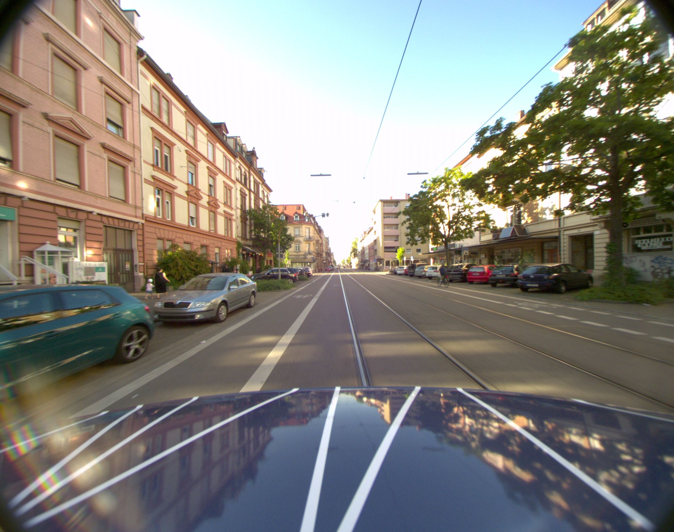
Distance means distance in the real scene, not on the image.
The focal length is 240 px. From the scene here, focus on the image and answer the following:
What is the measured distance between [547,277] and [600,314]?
3.96 metres

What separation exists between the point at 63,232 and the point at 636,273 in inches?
1063

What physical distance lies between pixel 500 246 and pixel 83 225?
3336 cm

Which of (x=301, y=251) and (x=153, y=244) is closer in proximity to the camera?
(x=153, y=244)

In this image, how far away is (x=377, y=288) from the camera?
16.8 meters

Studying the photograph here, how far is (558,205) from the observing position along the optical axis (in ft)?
61.5

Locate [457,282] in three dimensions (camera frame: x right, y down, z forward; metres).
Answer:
(10.30, 1.23, 20.49)

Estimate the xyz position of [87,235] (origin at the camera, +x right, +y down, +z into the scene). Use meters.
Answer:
(-12.42, -1.66, 11.72)

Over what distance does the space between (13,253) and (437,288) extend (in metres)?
20.8

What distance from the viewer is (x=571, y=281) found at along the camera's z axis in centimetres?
1167

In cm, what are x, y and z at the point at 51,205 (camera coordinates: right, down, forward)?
(-1234, -270, 1017)

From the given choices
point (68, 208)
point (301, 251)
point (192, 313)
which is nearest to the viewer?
point (192, 313)

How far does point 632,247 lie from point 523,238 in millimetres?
7673

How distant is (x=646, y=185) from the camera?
11162 millimetres

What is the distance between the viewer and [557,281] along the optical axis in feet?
37.4

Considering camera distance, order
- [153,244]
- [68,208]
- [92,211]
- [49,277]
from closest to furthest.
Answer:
[49,277], [68,208], [92,211], [153,244]

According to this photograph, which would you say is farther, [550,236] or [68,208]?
[550,236]

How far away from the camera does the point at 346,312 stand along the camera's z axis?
8.50 meters

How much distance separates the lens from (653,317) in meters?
6.97

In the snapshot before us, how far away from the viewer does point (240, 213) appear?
30.3 m

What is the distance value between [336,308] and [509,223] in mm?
23961

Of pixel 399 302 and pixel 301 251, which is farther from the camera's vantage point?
pixel 301 251

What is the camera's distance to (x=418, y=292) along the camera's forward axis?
1382 centimetres
